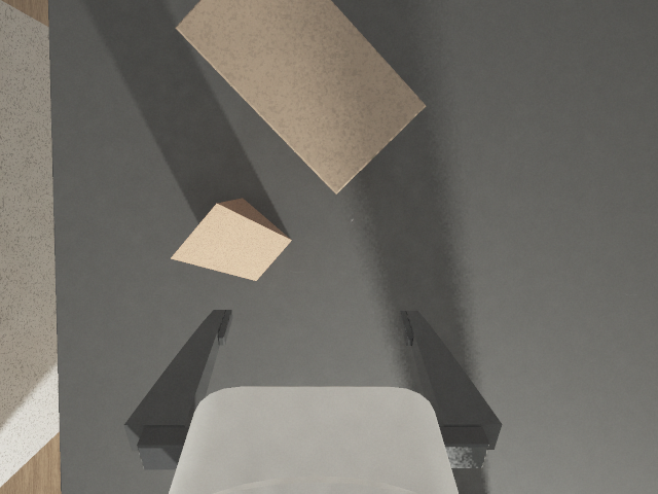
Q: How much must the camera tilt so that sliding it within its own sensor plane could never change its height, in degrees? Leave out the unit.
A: 9
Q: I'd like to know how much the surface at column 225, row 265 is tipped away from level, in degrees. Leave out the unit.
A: 58
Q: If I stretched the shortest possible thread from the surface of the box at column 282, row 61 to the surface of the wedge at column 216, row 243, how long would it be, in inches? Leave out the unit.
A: 2.3
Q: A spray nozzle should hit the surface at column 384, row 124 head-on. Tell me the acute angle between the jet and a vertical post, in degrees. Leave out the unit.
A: 0
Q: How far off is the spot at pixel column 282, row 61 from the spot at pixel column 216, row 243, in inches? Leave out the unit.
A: 6.1
